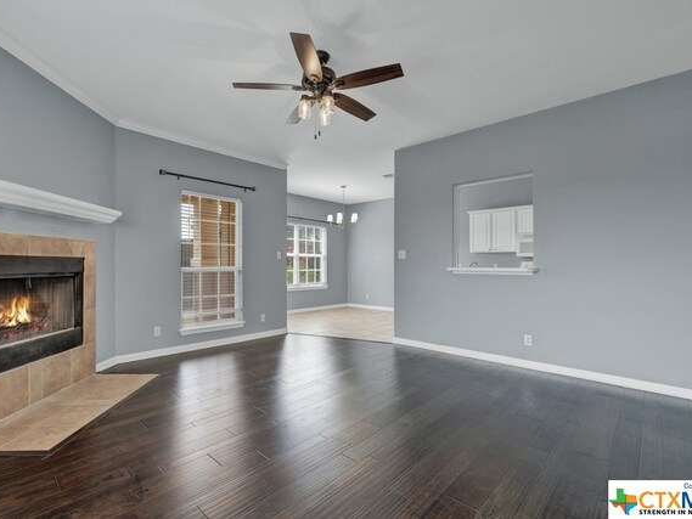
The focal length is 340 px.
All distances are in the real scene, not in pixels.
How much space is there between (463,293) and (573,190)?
1.65 meters

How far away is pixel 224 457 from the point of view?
2.06m

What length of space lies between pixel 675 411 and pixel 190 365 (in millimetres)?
4584

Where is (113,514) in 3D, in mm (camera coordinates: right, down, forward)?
(-1087, 1192, 1563)

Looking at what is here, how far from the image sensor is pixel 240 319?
206 inches

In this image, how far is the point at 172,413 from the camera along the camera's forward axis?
2649 mm

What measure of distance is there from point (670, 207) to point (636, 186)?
320 mm

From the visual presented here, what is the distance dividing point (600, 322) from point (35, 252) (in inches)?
209

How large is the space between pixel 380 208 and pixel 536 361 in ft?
19.8

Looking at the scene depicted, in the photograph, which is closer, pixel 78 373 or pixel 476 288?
pixel 78 373

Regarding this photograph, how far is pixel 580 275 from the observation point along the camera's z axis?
3.66 metres

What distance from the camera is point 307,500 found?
1.70m

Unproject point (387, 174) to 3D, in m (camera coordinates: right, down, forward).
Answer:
(0.77, -1.62, 6.58)

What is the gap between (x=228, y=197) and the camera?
200 inches

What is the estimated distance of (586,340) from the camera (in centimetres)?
362

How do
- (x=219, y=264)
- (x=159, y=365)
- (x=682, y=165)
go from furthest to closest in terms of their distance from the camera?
(x=219, y=264), (x=159, y=365), (x=682, y=165)

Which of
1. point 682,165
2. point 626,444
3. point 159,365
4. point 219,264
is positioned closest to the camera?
point 626,444

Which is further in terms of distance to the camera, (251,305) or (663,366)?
(251,305)

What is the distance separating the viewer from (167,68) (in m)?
2.94

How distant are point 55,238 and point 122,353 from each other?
1598 millimetres

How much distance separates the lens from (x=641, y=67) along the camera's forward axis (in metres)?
3.09

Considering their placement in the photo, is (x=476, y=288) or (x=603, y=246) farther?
(x=476, y=288)

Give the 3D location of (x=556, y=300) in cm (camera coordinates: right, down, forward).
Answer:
(226, 45, 380)
